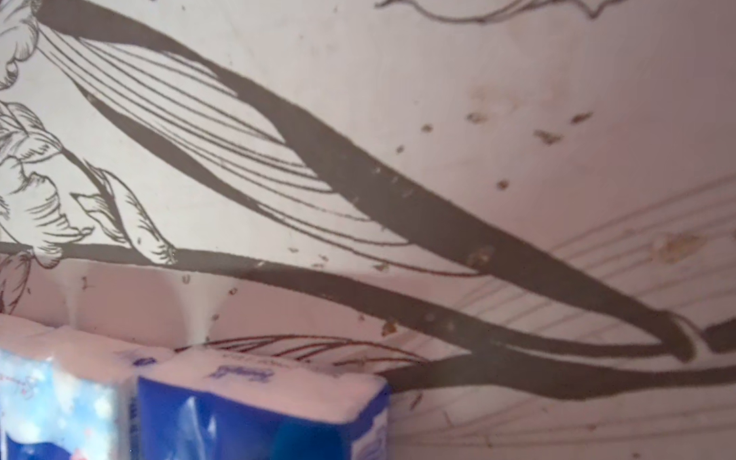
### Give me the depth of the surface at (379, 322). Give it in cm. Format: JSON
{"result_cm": 10.0}

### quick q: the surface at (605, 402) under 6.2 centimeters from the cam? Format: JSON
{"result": false}

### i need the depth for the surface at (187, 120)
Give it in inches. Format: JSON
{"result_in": 4.6}

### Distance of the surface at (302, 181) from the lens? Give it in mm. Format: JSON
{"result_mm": 106}

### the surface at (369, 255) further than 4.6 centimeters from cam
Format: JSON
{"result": true}

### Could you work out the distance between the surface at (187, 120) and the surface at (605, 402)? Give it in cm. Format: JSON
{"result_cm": 10.9}

